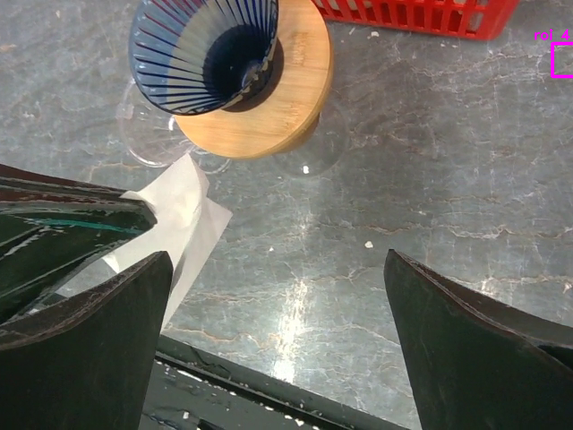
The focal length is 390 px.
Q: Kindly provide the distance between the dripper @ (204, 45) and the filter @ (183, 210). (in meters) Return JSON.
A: {"value_m": 0.162}
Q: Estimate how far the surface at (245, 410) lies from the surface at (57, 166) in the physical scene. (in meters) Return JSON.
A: {"value_m": 0.395}
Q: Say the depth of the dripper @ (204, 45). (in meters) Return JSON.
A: {"value_m": 0.259}
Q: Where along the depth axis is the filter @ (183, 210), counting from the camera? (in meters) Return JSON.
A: {"value_m": 0.144}
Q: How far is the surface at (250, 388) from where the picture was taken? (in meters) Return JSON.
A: {"value_m": 0.394}
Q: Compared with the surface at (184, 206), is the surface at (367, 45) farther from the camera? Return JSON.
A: {"value": true}
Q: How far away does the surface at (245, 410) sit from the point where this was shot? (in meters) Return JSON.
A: {"value_m": 0.389}
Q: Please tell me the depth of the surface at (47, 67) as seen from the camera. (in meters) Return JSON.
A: {"value_m": 0.536}
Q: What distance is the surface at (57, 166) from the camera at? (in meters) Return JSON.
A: {"value_m": 0.513}
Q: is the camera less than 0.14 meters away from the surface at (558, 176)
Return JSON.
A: {"value": false}
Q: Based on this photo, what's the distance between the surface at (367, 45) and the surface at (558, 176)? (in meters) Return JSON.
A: {"value_m": 0.205}
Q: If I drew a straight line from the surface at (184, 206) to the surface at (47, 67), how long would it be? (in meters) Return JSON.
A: {"value_m": 0.534}
